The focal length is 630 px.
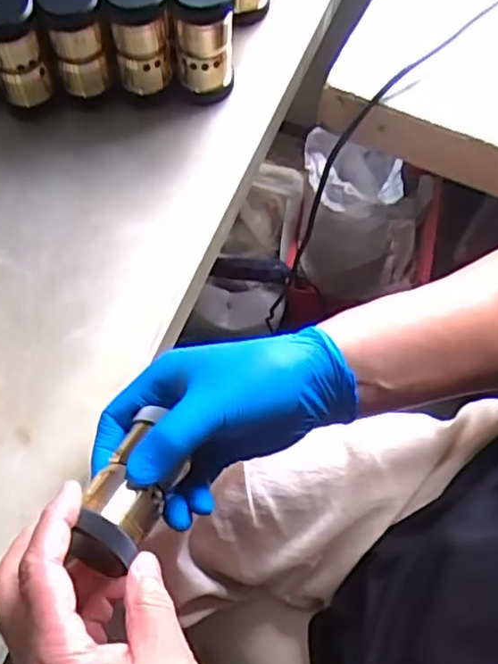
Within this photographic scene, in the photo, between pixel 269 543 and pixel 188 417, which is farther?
pixel 269 543

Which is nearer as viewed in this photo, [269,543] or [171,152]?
[269,543]

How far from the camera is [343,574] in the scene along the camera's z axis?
44.5 cm

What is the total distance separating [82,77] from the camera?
48.7 centimetres

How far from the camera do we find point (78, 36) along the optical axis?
1.494 ft

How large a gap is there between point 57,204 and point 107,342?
118mm

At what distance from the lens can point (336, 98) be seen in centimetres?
52.6

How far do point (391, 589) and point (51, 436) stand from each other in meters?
0.241

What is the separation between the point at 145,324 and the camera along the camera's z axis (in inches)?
17.50

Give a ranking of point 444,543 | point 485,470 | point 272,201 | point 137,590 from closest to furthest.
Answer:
point 137,590, point 444,543, point 485,470, point 272,201

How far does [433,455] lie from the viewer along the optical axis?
460mm

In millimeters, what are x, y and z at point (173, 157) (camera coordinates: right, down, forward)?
(-59, -134, 505)

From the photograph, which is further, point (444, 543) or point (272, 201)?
point (272, 201)

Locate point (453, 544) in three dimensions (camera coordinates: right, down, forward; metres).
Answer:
(0.123, 0.128, 0.378)

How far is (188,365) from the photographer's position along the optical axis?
0.351 meters

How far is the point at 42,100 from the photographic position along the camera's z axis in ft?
1.629

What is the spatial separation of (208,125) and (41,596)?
0.386m

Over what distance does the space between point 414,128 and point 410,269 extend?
2.139 feet

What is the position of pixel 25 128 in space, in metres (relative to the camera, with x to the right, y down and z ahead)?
(-0.176, -0.159, 0.504)

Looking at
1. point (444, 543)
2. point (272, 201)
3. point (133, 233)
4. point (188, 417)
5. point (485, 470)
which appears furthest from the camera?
point (272, 201)

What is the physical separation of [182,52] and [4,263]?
200 millimetres

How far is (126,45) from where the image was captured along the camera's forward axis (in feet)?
1.546

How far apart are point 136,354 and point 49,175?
16.3 centimetres
